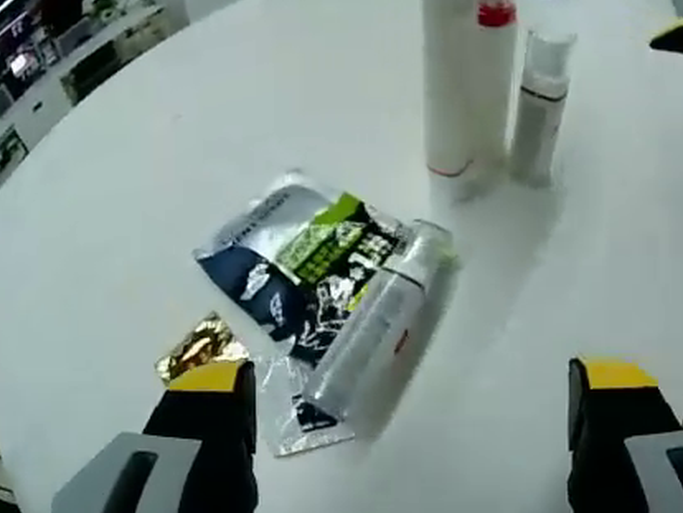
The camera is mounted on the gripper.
**Depth of the white table at [172, 172] from the viewer? Tell me briefly.**
About 34.6 cm.

**Depth of the gold foil packet at [202, 347] from the viewer? Tell me briefly.**
About 22.2 cm.

**Depth of the surface at [215, 94] from the viewer? Tell me briefly.**
About 43.0 cm.

**Depth of the surface at [228, 33] from the viewer? Tell me briefly.**
About 60.2 cm.

**Depth of the surface at [279, 103] from the viewer? Tell me briefly.**
About 37.4 cm.

**Depth of the surface at [139, 32] from the viewer? Tell me briefly.**
About 254.1 cm.

